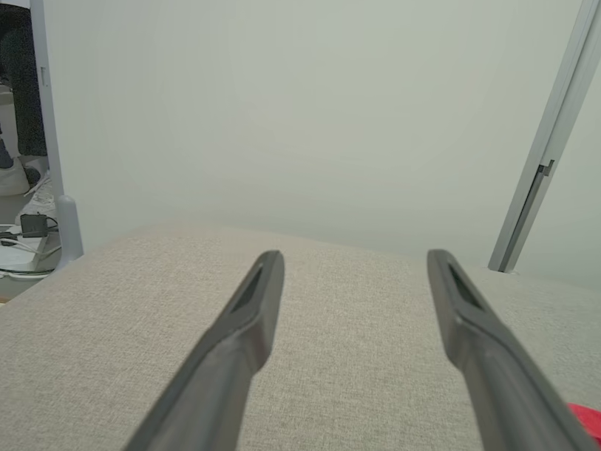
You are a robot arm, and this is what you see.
Which one is closer to the lens, point (109, 0) or point (228, 353), in this image?
Point (228, 353).

I want to know how far point (556, 131) is from the camera.
Approx. 25.0 in.

From the camera's point of view, which is nearer: point (231, 335) or point (182, 129)?
Point (231, 335).

From where the camera is, is point (577, 198) the more distant one compared to point (577, 395)?
Yes.

